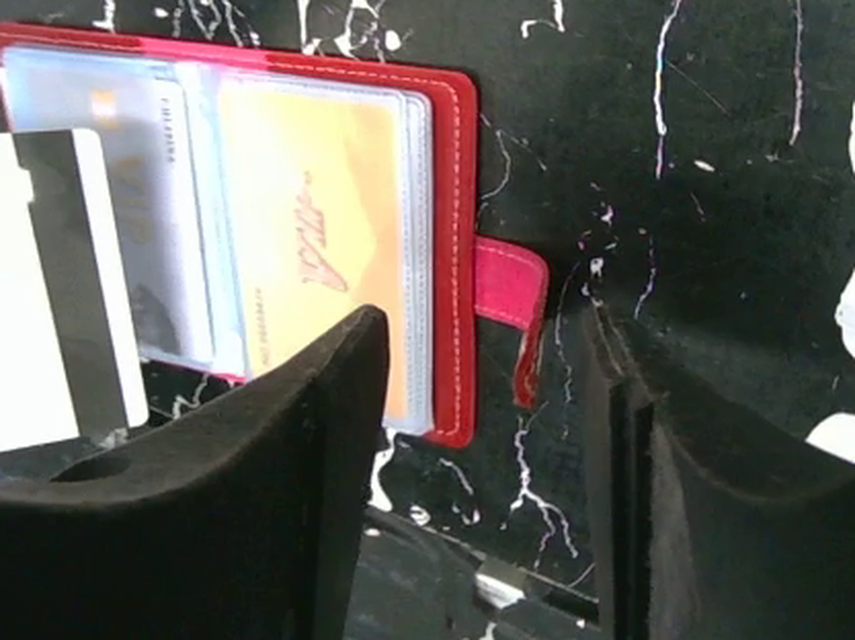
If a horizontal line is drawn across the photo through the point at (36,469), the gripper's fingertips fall above it.
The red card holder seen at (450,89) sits 2.5 inches from the gripper's fingertips.
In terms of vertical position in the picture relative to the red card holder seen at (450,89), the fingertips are further down.
